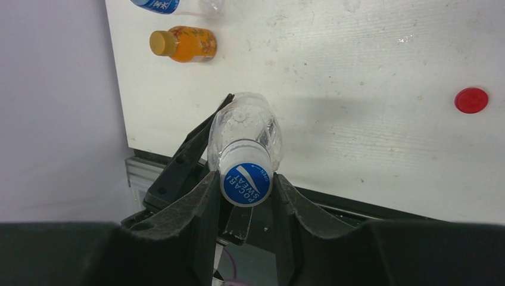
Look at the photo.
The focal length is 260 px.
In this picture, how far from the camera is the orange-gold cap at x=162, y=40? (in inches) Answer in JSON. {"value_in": 16.4}
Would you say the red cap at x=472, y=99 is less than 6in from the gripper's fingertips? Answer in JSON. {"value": false}
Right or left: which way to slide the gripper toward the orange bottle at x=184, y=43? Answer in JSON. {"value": "left"}
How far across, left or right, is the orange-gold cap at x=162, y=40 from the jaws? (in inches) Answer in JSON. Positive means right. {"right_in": -5.5}
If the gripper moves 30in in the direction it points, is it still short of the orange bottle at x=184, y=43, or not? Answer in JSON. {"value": false}
